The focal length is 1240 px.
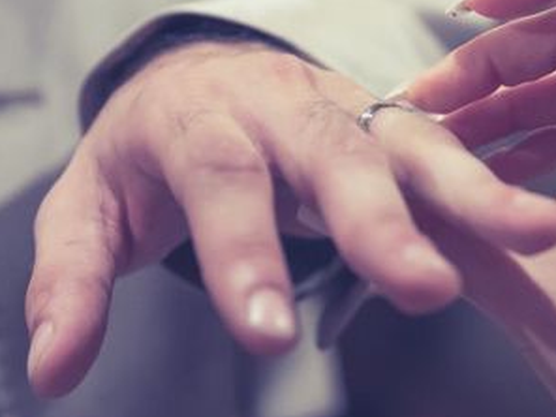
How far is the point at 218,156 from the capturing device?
1.16 feet

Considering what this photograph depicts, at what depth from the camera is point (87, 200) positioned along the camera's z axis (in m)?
0.38

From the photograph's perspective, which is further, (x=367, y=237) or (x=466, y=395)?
(x=466, y=395)

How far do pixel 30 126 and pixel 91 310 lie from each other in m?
0.21

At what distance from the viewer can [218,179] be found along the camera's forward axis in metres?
0.35

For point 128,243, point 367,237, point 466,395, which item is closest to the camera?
point 367,237

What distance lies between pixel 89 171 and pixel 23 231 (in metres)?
0.11

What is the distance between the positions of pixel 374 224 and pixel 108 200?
4.3 inches

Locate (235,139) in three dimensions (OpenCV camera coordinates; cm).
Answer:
(-1, -2, 36)

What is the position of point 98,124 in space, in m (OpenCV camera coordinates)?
(-0.06, -0.03, 0.42)

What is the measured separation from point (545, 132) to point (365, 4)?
0.46ft

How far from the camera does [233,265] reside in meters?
0.32

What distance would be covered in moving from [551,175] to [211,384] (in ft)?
0.93

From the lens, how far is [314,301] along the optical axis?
17.5 inches

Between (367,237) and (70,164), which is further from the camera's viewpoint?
(70,164)

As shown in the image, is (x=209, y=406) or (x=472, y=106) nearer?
(x=472, y=106)

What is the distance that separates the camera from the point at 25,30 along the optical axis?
552mm

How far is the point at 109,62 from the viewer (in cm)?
45

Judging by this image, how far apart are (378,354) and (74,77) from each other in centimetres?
133

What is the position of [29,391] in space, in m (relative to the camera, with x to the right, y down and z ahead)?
(-0.11, 0.08, 0.54)

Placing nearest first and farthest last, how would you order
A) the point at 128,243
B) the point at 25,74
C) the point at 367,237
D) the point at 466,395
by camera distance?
the point at 367,237 < the point at 128,243 < the point at 25,74 < the point at 466,395

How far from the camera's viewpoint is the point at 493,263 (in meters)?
0.36

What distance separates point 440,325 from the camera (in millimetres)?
1829
